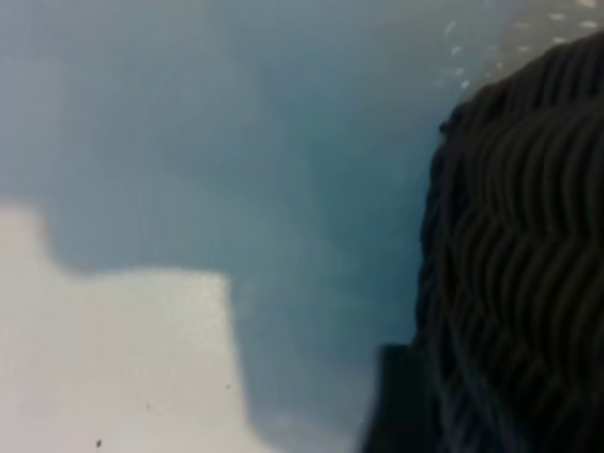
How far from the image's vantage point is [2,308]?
98 millimetres

